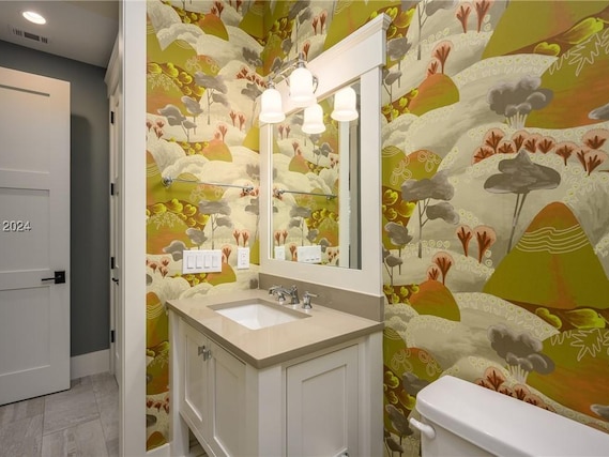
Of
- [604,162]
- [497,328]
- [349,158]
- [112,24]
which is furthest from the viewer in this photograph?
[112,24]

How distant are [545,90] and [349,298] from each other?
963 mm

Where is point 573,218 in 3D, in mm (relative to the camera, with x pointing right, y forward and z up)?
(713, 846, 26)

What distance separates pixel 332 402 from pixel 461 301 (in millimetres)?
588

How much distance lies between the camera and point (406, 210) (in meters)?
1.20

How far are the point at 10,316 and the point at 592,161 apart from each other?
320cm

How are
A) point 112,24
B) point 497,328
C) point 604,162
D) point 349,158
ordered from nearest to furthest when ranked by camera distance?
point 604,162 < point 497,328 < point 349,158 < point 112,24

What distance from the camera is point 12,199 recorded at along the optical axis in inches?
80.7

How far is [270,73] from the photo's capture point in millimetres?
1894

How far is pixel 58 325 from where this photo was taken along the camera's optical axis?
2.22 meters

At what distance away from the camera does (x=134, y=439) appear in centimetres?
144

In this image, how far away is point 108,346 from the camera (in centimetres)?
259

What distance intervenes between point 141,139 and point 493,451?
1766mm

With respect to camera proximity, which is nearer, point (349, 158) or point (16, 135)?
point (349, 158)

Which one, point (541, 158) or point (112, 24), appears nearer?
point (541, 158)

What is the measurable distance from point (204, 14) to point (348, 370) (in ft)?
6.55

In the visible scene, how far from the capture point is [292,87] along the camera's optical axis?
1.43 metres

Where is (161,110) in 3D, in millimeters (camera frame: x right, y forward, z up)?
(-756, 1559, 618)

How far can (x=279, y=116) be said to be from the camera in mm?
1606

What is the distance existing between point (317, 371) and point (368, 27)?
1371mm

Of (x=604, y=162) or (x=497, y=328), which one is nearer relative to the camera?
(x=604, y=162)

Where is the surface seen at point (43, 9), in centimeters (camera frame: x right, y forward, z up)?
(-168, 187, 141)

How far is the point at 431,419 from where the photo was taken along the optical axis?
34.2 inches
